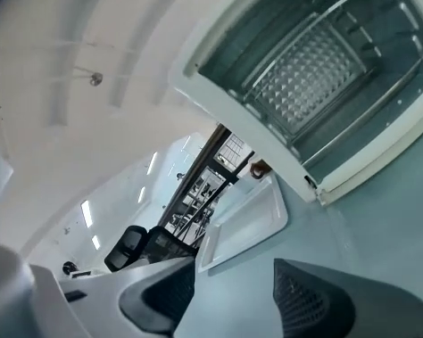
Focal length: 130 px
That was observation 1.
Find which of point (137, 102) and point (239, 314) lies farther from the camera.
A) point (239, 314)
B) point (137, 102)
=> B) point (137, 102)
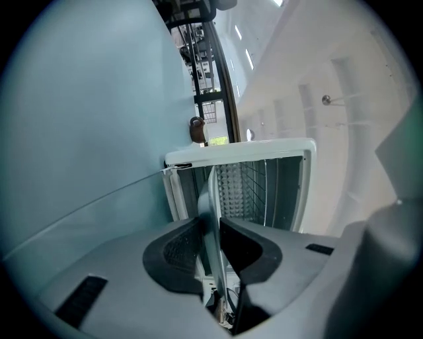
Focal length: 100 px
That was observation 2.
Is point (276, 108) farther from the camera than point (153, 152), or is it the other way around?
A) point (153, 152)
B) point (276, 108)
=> B) point (276, 108)
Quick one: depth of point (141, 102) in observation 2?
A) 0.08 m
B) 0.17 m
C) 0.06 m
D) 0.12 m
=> D) 0.12 m
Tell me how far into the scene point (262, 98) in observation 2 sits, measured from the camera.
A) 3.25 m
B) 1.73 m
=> A) 3.25 m
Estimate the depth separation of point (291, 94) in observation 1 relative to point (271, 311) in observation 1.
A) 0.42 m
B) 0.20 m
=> B) 0.20 m
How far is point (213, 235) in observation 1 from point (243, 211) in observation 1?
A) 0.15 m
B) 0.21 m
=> A) 0.15 m
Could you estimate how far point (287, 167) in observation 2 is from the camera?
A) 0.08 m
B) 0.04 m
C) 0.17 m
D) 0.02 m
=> C) 0.17 m
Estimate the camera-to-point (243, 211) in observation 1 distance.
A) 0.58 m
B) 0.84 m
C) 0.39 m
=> C) 0.39 m
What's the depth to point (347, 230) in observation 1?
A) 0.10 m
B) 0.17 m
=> A) 0.10 m
